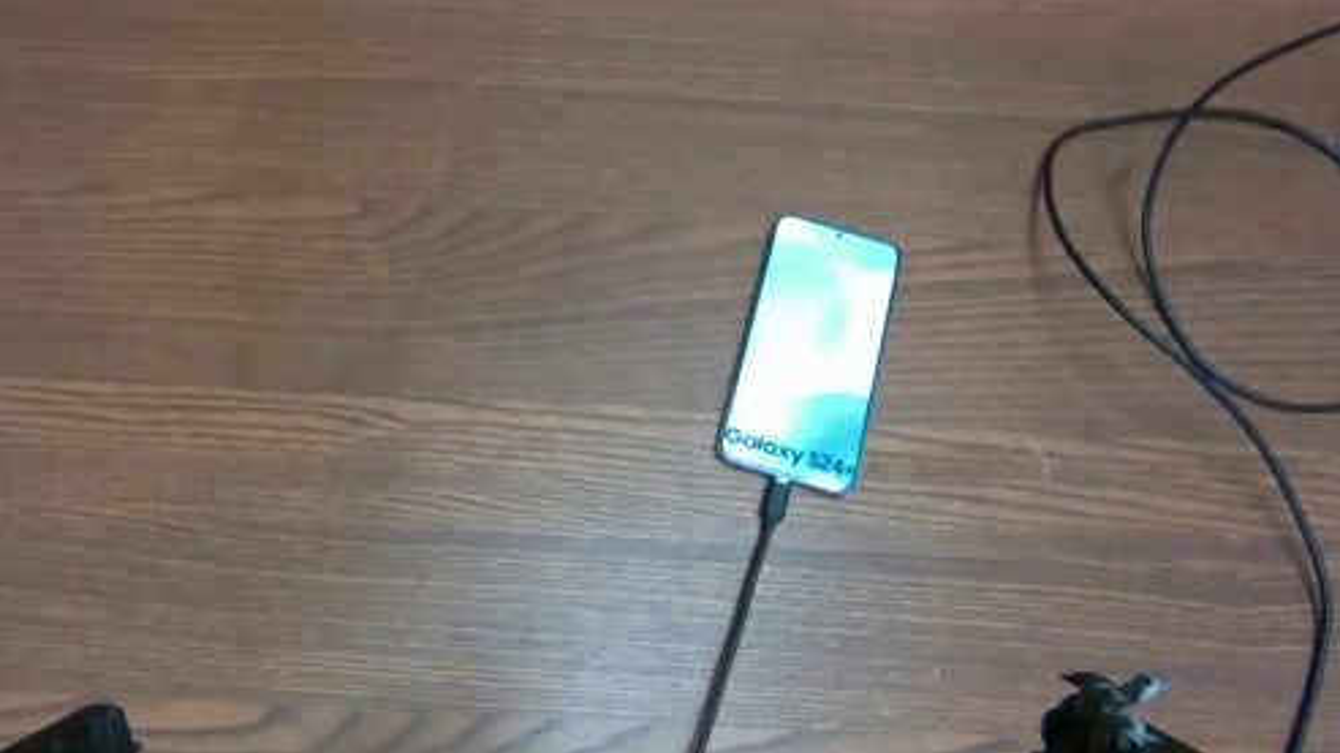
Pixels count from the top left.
Operator: What does the phone measure across? No need to be exact. Reply in plain English.
Robot: I'd say 3 inches.
Operator: From the camera, how far is the phone? No need to be exact. Reply in plain English.
Robot: Roughly 19 inches from the viewpoint.
